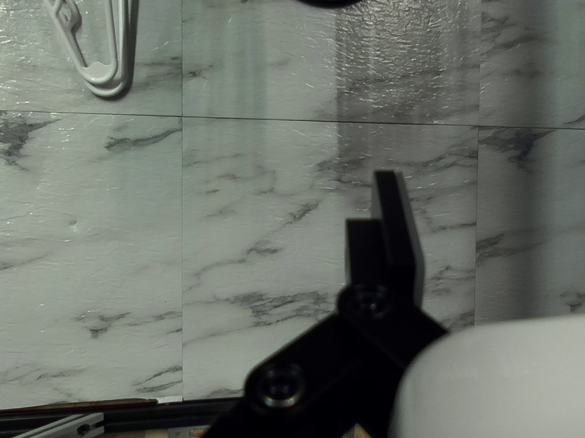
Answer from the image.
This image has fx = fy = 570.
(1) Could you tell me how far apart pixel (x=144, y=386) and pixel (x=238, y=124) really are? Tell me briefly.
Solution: About 270 mm.
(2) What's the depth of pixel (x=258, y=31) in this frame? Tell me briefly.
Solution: Approximately 558 mm.
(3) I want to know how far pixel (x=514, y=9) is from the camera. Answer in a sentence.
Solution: It's roughly 600 mm from the lens.
